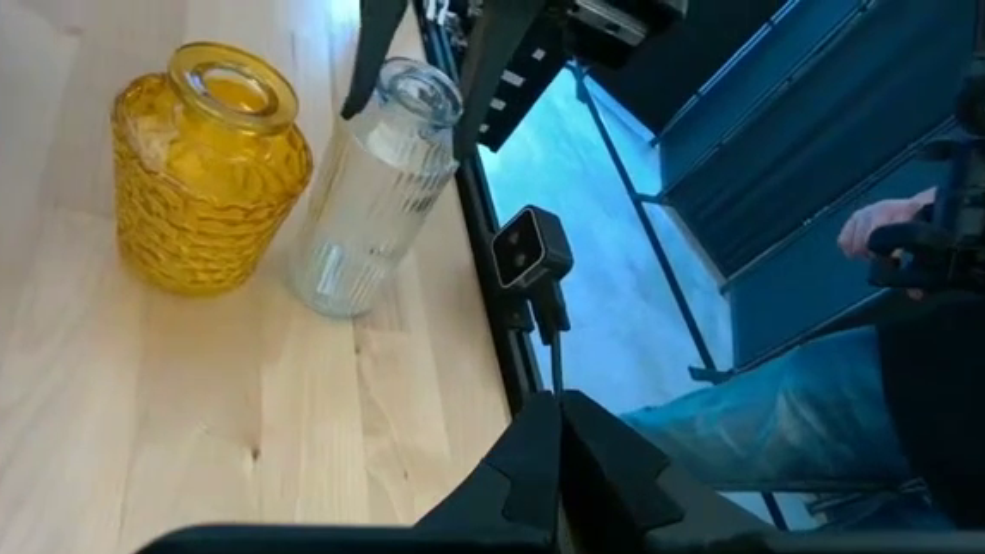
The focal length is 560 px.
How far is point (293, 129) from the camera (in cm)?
23.1
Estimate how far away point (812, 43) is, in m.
2.281
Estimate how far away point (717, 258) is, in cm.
262.9
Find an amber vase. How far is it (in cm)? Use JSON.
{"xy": [212, 152], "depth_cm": 20.8}
